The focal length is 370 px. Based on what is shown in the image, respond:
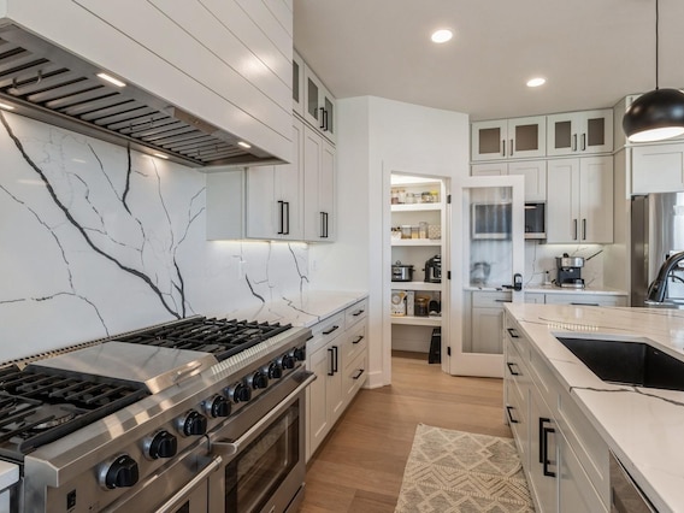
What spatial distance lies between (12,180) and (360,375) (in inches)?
106

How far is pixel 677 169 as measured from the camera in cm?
353

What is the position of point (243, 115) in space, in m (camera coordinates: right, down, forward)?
(-0.42, -0.60, 1.57)

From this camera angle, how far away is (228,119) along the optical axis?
1.46 m

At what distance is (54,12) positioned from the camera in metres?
0.82

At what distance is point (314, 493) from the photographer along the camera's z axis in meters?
2.06

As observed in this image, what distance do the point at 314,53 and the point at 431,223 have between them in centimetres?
267

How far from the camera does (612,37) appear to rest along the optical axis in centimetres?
267

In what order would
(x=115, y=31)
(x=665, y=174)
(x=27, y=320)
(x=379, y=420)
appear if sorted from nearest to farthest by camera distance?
(x=115, y=31) < (x=27, y=320) < (x=379, y=420) < (x=665, y=174)

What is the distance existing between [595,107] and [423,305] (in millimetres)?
2894

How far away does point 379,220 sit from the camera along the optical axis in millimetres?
3606

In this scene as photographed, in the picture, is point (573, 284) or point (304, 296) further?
point (573, 284)

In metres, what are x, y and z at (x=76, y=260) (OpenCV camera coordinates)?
(-1.03, 0.02, 1.44)

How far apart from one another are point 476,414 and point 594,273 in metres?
2.45

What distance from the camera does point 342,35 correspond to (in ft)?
8.58

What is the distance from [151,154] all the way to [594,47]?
3208mm

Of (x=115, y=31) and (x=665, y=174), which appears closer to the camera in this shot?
(x=115, y=31)

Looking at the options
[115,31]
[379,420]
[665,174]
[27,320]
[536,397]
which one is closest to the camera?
[115,31]

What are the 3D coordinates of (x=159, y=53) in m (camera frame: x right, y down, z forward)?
(-0.55, -0.61, 1.12)

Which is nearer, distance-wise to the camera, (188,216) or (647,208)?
(188,216)

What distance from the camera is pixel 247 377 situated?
1.37 meters

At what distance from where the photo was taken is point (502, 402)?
124 inches

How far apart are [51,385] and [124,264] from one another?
2.40 ft
